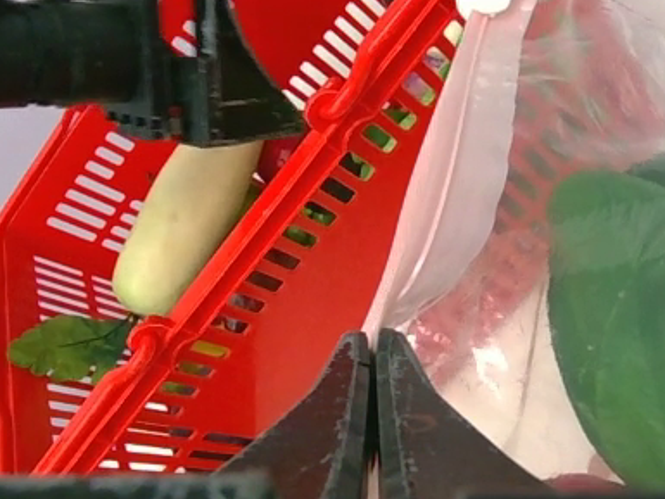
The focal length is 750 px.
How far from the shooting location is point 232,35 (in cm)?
41.5

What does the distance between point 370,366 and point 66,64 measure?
32.8 cm

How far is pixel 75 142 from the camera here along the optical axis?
60.9cm

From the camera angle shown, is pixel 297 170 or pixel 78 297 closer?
pixel 297 170

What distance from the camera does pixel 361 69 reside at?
32.3 cm

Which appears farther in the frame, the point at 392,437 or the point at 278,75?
the point at 278,75

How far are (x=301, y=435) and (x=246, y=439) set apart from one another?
369mm

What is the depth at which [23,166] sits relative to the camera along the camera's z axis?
2.691 ft

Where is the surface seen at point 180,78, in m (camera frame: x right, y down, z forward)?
(-0.084, -0.096, 0.424)

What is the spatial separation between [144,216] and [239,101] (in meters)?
0.173

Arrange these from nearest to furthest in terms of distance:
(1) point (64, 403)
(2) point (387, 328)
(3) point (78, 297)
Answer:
(2) point (387, 328) → (1) point (64, 403) → (3) point (78, 297)

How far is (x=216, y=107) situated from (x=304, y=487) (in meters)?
0.364

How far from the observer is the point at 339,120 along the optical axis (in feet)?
1.086

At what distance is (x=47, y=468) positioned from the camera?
39.0 cm

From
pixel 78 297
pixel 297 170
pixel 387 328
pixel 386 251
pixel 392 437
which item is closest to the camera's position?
pixel 392 437

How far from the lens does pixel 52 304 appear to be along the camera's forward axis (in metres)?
0.602

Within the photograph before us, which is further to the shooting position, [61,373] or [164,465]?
[61,373]

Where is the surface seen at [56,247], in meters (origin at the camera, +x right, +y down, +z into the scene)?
(-0.230, -0.001, 0.639)

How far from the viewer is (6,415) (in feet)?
1.574

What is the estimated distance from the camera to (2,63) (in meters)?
0.375

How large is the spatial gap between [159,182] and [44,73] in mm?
191

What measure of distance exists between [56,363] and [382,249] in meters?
0.258

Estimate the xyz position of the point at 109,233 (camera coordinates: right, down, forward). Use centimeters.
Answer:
(-19.1, -1.3, 65.6)
